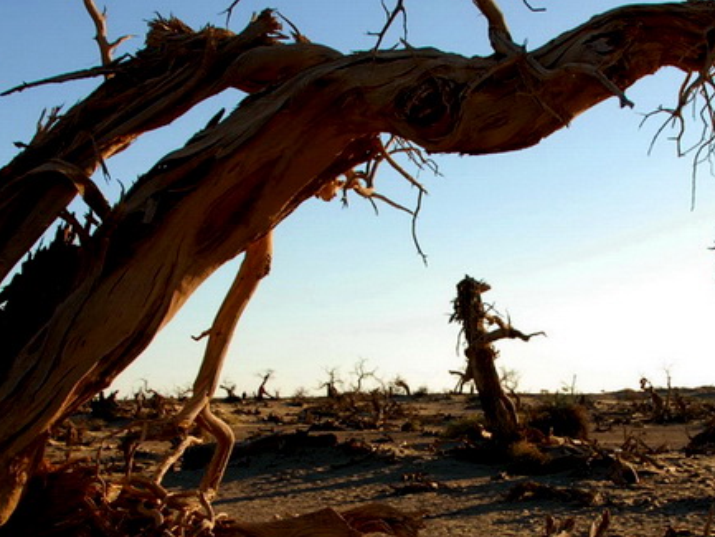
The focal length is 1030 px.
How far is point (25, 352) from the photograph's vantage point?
15.7 feet

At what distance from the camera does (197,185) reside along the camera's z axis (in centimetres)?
481

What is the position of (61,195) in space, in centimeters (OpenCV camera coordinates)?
(-141, -34, 499)

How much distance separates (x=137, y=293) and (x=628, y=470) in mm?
8592

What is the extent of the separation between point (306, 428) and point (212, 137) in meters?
13.8

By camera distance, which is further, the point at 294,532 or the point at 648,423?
the point at 648,423

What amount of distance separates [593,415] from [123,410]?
31.6 feet

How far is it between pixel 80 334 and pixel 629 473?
8.68 meters

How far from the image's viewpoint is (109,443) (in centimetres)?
1724

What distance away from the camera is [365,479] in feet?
42.8

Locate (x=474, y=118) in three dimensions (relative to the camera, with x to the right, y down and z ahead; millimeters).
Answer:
(483, -612, 4327)

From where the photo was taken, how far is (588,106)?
14.1ft

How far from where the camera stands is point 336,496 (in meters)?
12.0

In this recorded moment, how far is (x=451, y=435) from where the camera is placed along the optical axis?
16.0m

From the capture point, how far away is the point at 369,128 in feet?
15.7

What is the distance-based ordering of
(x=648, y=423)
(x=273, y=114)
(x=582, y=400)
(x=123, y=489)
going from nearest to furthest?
(x=273, y=114) → (x=123, y=489) → (x=648, y=423) → (x=582, y=400)

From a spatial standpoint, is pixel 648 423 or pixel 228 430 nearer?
pixel 228 430

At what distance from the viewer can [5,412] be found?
15.3 feet

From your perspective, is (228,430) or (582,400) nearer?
(228,430)

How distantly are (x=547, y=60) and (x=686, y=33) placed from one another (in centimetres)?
55

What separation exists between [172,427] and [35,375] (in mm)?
1358

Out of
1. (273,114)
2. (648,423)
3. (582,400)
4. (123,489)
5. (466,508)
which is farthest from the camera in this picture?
(582,400)

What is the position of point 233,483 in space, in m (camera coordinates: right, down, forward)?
(-1.63, 2.83, 13.37)
